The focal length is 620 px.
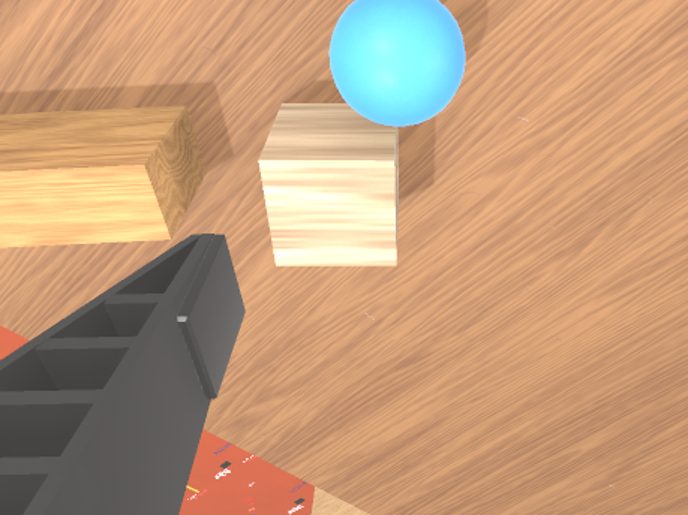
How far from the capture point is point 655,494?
39.8 centimetres

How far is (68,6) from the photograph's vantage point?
0.770ft

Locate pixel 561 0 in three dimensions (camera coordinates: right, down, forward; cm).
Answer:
(7.9, -9.3, 21.2)

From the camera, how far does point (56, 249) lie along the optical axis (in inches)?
12.09

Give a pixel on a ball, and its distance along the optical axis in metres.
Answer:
(397, 56), 0.186 metres

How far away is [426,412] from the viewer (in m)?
0.361

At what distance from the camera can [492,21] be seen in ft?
0.719

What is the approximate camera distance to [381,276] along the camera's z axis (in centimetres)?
30.0

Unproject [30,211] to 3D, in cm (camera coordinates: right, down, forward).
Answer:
(-10.8, -1.6, 23.4)

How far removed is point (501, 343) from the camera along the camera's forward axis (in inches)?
12.66

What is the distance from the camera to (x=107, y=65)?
247 mm

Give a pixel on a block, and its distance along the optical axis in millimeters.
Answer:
(330, 186), 217 millimeters
